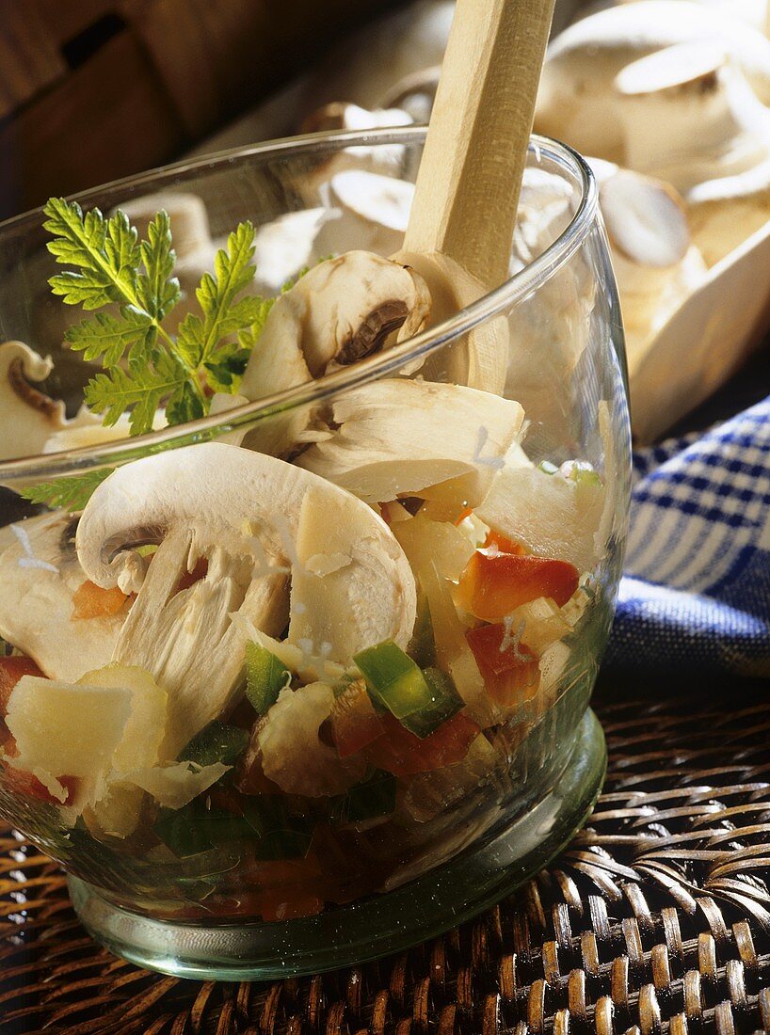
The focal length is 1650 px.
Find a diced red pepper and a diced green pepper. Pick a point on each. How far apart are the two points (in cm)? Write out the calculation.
Diced red pepper: at (512, 582), depth ≈ 22.6 cm
Diced green pepper: at (198, 828), depth ≈ 22.6 cm
Offset across the image ≈ 5.5 cm
Depth offset = 22.6 - 22.6 = 0.0 cm
Straight-line distance = √(offset across the image² + depth offset²) = √(5.5² + 0.0²) = 5.5 cm
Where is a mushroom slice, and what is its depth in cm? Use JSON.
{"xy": [238, 570], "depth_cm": 21.6}
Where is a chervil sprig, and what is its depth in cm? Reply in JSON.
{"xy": [145, 311], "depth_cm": 26.8}
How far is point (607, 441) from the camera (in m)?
0.249
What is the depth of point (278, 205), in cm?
32.7
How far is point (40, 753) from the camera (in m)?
0.225
